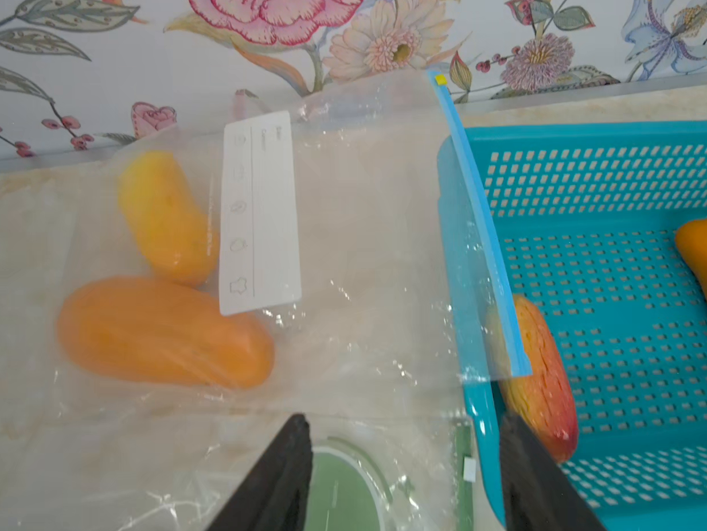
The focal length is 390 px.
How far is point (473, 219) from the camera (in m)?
0.266
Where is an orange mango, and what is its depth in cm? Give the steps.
Location: (138, 329)
Endpoints: (57, 322), (271, 340)
Size in the image = sqrt((271 - 57)^2 + (340 - 322)^2) = 215 px
Actual size: about 14.1 cm
Distance = focal length * actual size / size in the image = 390 * 14.1 / 215 = 25.6 cm
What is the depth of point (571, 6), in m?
0.414
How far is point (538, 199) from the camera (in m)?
0.369
